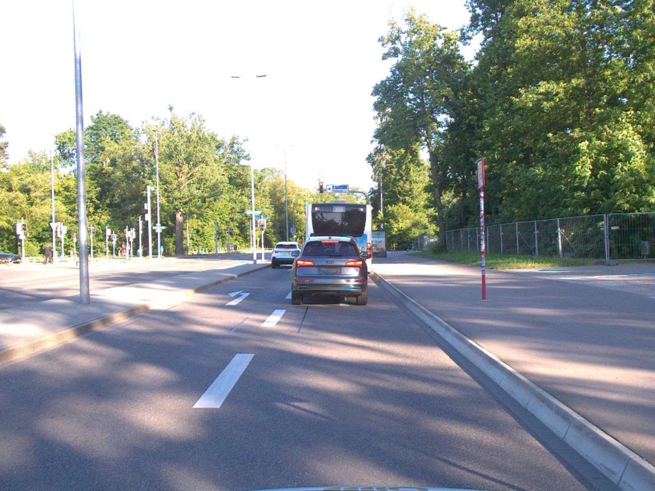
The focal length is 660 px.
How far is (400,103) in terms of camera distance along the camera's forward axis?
54.2 metres

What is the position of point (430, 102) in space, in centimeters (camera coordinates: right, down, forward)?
(806, -1059, 5126)

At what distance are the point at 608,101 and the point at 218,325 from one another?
107 feet

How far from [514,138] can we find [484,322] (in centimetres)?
3418

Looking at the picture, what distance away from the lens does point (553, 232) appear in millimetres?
35860

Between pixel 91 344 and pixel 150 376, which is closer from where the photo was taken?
pixel 150 376

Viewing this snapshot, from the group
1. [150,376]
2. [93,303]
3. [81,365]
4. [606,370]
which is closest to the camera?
[606,370]

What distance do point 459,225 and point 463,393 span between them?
6020 centimetres

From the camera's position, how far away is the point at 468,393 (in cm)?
690

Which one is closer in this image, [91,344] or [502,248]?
[91,344]

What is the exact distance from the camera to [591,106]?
111 feet

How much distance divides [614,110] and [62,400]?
113ft

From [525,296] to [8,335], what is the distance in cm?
1059

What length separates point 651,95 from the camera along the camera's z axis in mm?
31977

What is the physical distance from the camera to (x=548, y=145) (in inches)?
1378

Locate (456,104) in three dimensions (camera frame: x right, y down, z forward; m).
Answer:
(10.08, -10.55, 51.50)

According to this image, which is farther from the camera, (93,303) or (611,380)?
(93,303)

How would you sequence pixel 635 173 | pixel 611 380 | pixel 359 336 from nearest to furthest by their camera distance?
pixel 611 380, pixel 359 336, pixel 635 173

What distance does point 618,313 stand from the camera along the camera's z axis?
11266 millimetres

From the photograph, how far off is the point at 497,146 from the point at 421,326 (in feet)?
105

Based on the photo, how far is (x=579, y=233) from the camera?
31.3m

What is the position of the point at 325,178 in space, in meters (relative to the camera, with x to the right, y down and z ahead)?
(-0.16, -4.92, 50.68)

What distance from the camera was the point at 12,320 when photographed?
459 inches
